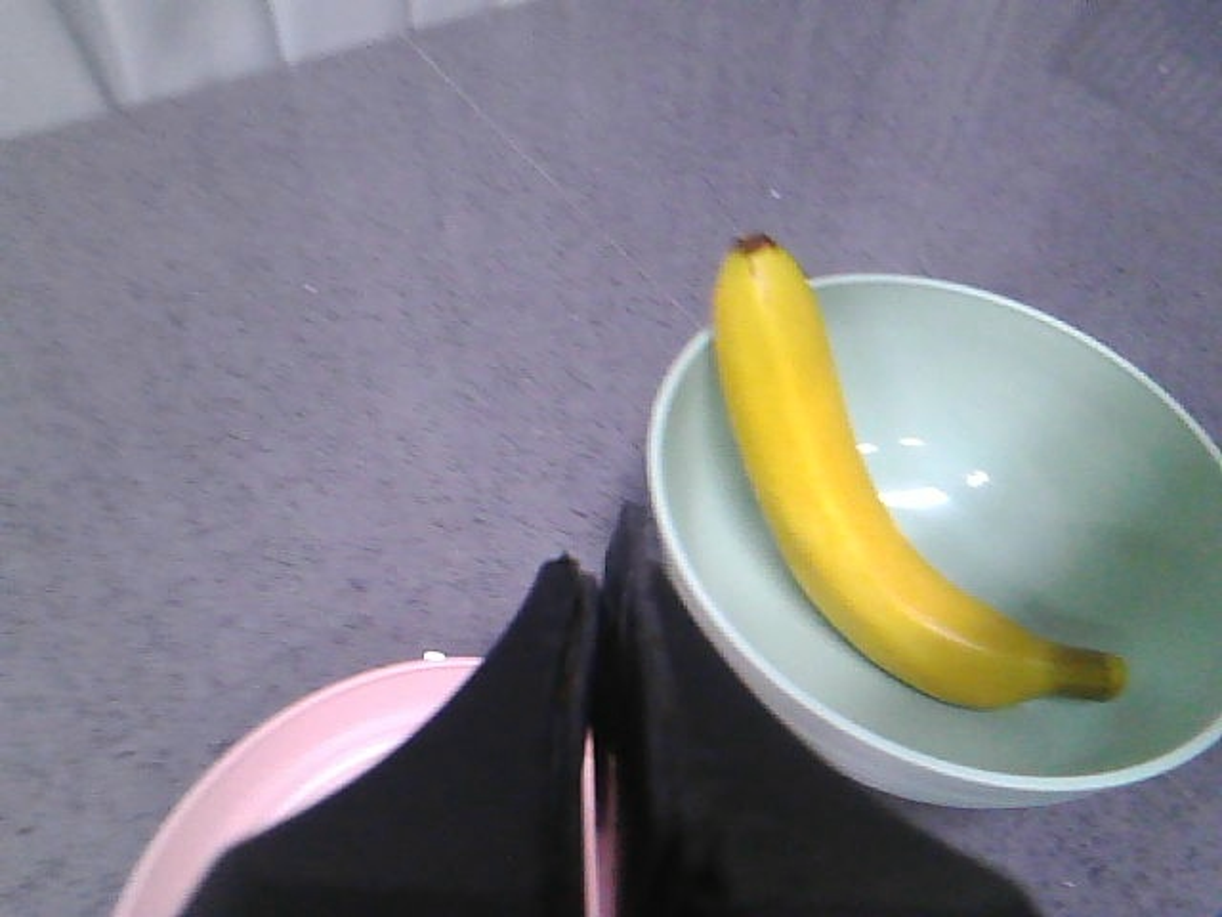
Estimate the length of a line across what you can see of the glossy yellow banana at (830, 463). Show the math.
Real size ≈ 16.9 cm
Edges: (713, 320), (1024, 700)
Size in pixels = sqrt((1024 - 713)^2 + (700 - 320)^2) = 491 px
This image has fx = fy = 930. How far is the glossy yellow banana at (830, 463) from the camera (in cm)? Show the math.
Depth = focal length * real size / size in pixels = 930 * 16.9 / 491 = 32.0 cm
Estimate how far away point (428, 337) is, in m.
0.47
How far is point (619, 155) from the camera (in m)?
0.59
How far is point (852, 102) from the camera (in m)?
0.65
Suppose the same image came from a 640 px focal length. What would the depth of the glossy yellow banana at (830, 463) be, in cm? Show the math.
Depth = focal length * real size / size in pixels = 640 * 16.9 / 491 = 22.0 cm
